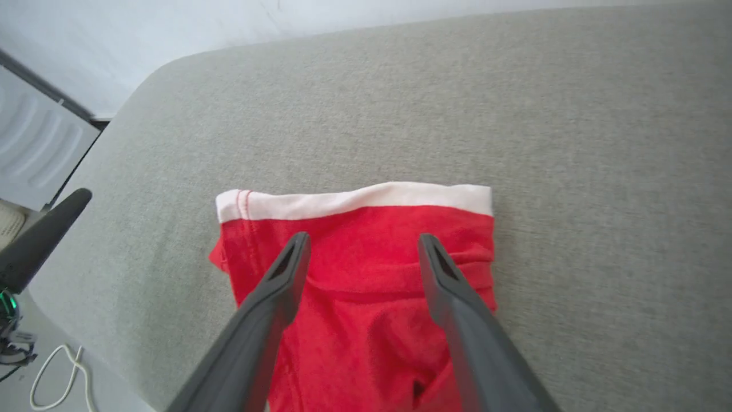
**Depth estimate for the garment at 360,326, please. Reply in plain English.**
16.1 centimeters or so.

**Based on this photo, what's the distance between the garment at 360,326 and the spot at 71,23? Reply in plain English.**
Close to 128.1 centimeters.

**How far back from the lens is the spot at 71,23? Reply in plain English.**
I'd say 78.9 centimeters.

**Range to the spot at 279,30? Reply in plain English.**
Maybe 57.9 centimeters.

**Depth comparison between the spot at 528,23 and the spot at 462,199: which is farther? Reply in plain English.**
The spot at 528,23.

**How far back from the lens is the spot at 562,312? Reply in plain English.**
Maybe 15.8 centimeters.

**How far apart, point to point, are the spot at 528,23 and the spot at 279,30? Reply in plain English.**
49.9 centimeters or so.

